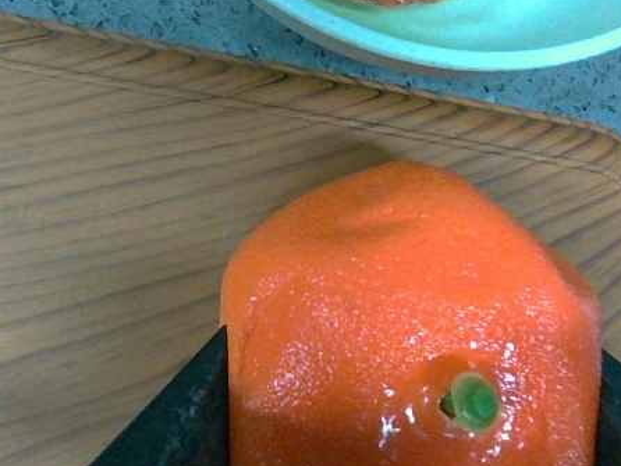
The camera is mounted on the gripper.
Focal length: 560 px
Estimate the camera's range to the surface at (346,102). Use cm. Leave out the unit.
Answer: 13.8
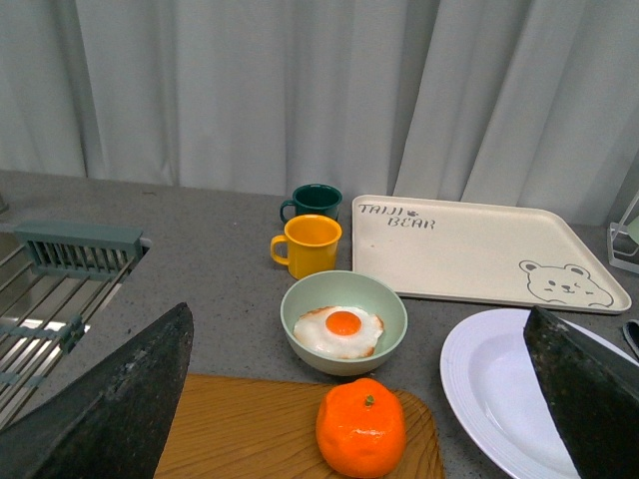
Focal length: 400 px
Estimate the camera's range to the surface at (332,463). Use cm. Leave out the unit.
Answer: 31.1
